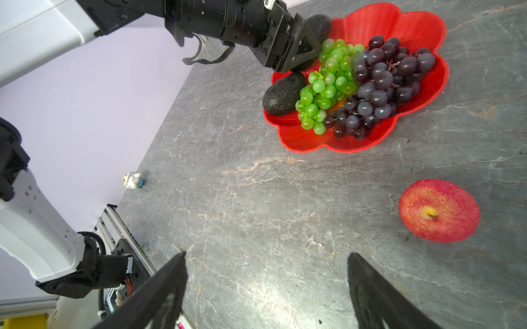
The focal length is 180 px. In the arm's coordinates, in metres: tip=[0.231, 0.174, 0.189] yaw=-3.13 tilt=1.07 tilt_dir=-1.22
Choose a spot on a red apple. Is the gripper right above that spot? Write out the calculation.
Red apple: pixel (440, 214)
Spot straight below the gripper: (339, 265)
Gap right in the picture ≈ 0.102 m
Gap up in the picture ≈ 0.035 m
Picture right, in the arm's axes = (cos(yaw), sin(yaw)) = (cos(-3.13), sin(-3.13)) = (-1.000, -0.012)
Picture up, in the arm's axes = (-sin(yaw), cos(yaw)) = (0.012, -1.000)
Move = gap right × picture right + gap up × picture up = 0.102 × (-1.000, -0.012) + 0.035 × (0.012, -1.000) = (-0.102, -0.036) m
Goal = tip + move = (0.231, 0.174) + (-0.102, -0.036) = (0.129, 0.138) m
Length of the move = √((-0.102)² + (-0.036)²) = 0.108 m
Lined up (within 0.02 m)? 0.108 ≥ 0.02, so no
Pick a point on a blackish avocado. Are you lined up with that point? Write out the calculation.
Blackish avocado: pixel (282, 94)
Spot straight below the gripper: (339, 265)
Gap right in the picture ≈ -0.029 m
Gap up in the picture ≈ 0.227 m
Picture right, in the arm's axes = (cos(yaw), sin(yaw)) = (cos(-3.13), sin(-3.13)) = (-1.000, -0.012)
Picture up, in the arm's axes = (-sin(yaw), cos(yaw)) = (0.012, -1.000)
Move = gap right × picture right + gap up × picture up = -0.029 × (-1.000, -0.012) + 0.227 × (0.012, -1.000) = (0.032, -0.227) m
Goal = tip + move = (0.231, 0.174) + (0.032, -0.227) = (0.263, -0.053) m
Length of the move = √(0.032² + (-0.227)²) = 0.229 m
Lined up (within 0.02 m)? 0.229 ≥ 0.02, so no
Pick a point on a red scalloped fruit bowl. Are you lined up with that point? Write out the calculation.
Red scalloped fruit bowl: pixel (420, 28)
Spot straight below the gripper: (339, 265)
Gap right in the picture ≈ 0.164 m
Gap up in the picture ≈ 0.258 m
Picture right, in the arm's axes = (cos(yaw), sin(yaw)) = (cos(-3.13), sin(-3.13)) = (-1.000, -0.012)
Picture up, in the arm's axes = (-sin(yaw), cos(yaw)) = (0.012, -1.000)
Move = gap right × picture right + gap up × picture up = 0.164 × (-1.000, -0.012) + 0.258 × (0.012, -1.000) = (-0.161, -0.260) m
Goal = tip + move = (0.231, 0.174) + (-0.161, -0.260) = (0.070, -0.086) m
Length of the move = √((-0.161)² + (-0.260)²) = 0.306 m
Lined up (within 0.02 m)? 0.306 ≥ 0.02, so no
